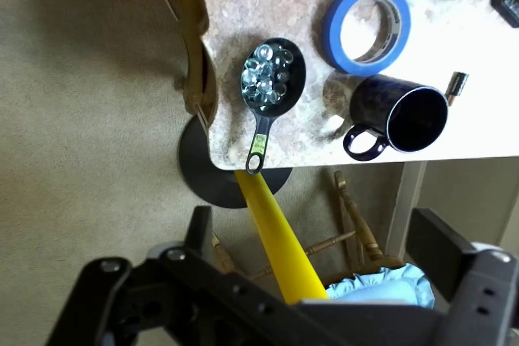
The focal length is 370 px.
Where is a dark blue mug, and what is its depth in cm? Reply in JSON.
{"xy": [374, 99], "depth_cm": 45.5}
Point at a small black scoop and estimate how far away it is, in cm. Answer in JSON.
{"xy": [262, 131], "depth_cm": 46.1}
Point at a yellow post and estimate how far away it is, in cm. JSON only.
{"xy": [280, 235], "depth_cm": 67.8}
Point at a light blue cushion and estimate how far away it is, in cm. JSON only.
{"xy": [382, 286], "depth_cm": 81.6}
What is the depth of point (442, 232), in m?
0.133
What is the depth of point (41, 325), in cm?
124.6
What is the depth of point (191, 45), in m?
0.575
